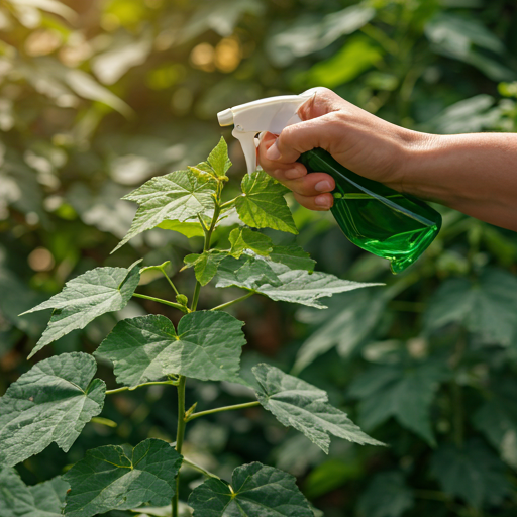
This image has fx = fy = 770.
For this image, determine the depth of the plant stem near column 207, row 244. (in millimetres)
Roughly 634 millimetres.
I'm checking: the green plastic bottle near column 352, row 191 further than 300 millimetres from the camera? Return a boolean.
true
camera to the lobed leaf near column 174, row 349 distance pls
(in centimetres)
Roughly 58.8 centimetres from the viewpoint.
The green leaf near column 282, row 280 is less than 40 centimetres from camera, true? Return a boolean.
false
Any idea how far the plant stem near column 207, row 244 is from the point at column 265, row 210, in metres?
That's roughly 0.057 metres.
